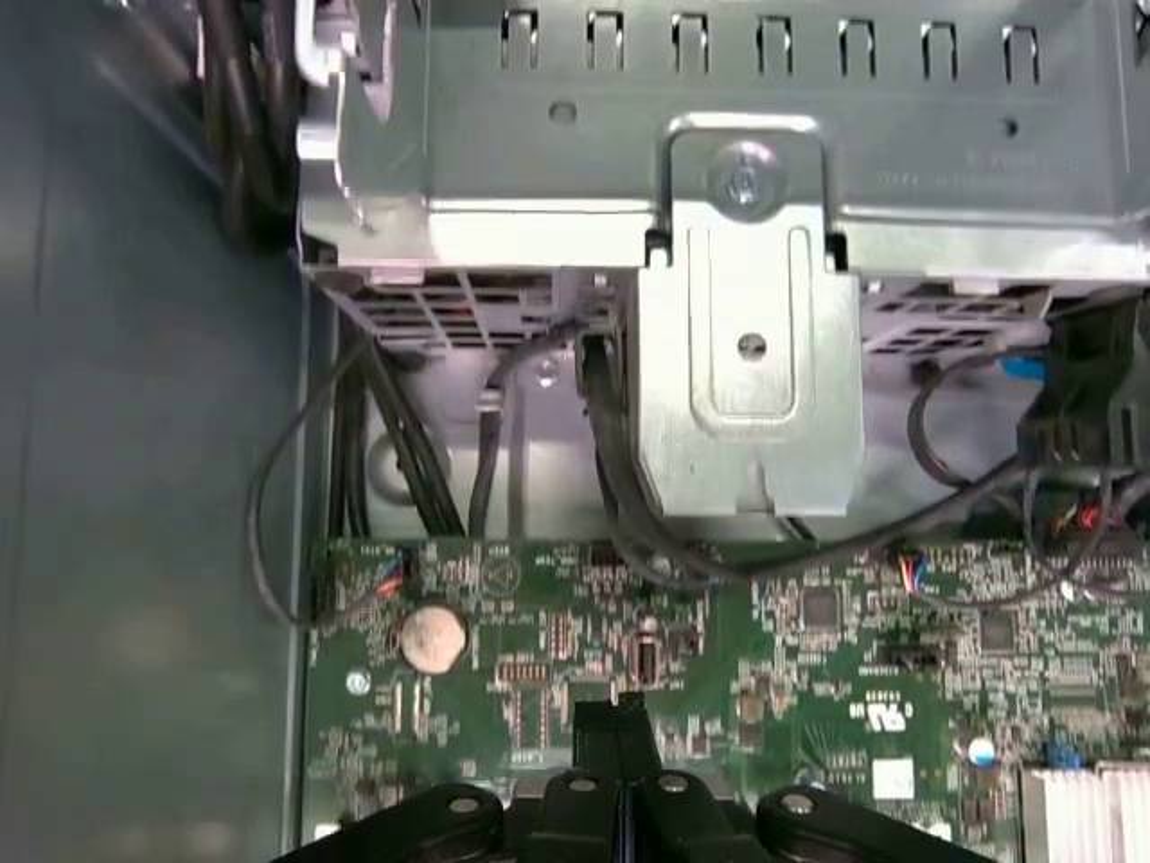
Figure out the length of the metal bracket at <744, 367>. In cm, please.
8.1 cm
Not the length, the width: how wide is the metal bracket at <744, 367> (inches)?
1.9 in
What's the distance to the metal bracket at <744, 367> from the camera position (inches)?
5.9 in
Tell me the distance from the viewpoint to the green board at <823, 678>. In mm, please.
226 mm
